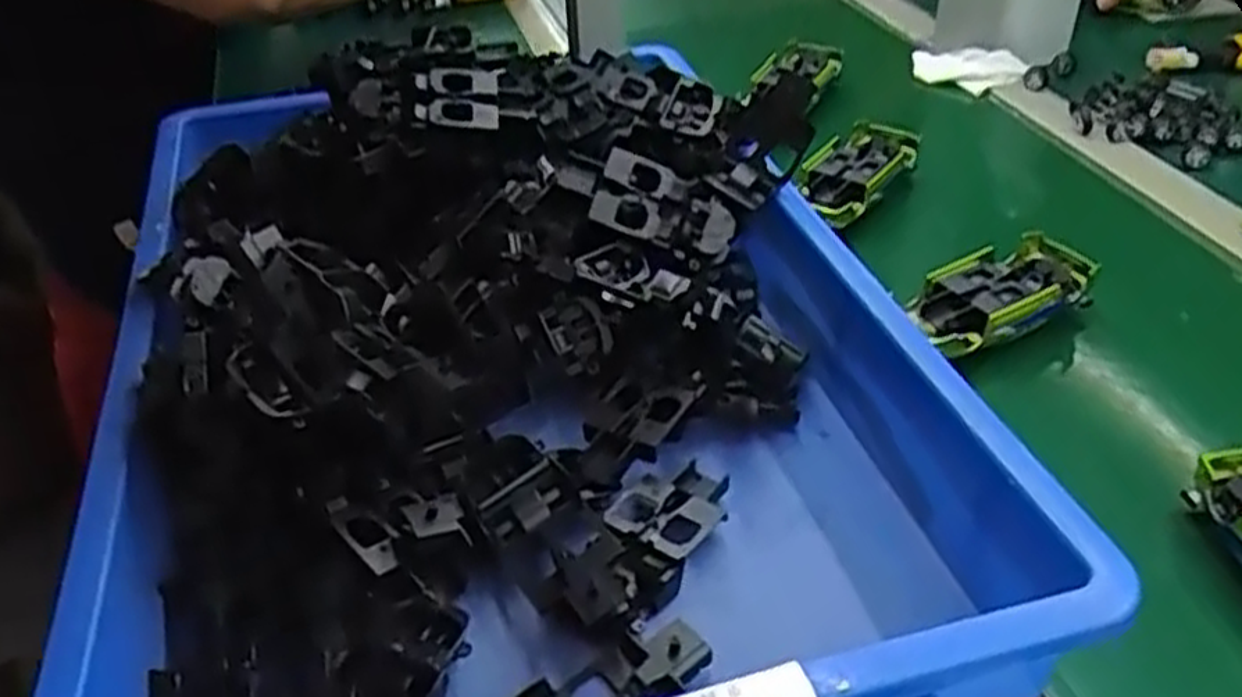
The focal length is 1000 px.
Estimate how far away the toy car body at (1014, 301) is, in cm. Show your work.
Opposite edges: (921, 330), (1084, 255)
Physical span ~ 10.6 cm
Span in the image = sqrt((1084 - 921)**2 + (330 - 255)**2) = 179 px
Distance from the camera = focal length * physical span / span in the image = 1000 * 10.6 / 179 = 59.2 cm
